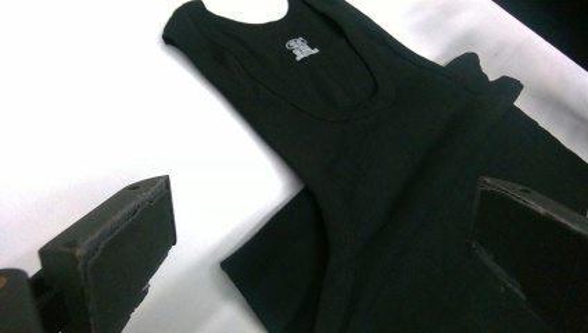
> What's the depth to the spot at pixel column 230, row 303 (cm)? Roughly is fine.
16 cm
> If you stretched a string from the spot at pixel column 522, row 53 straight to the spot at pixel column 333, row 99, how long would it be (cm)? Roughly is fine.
35 cm
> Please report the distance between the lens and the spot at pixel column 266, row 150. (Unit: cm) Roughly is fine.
22 cm
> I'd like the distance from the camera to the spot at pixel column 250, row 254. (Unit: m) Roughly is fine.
0.18 m
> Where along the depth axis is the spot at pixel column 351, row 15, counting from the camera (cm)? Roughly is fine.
32 cm
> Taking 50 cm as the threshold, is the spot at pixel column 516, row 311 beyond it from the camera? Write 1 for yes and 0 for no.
0
